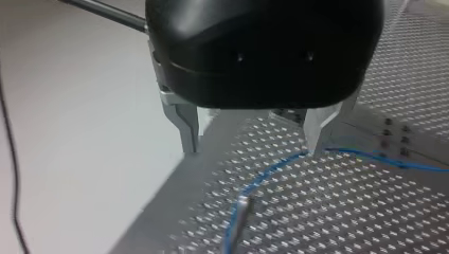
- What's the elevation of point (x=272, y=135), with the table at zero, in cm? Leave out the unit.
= 0.0
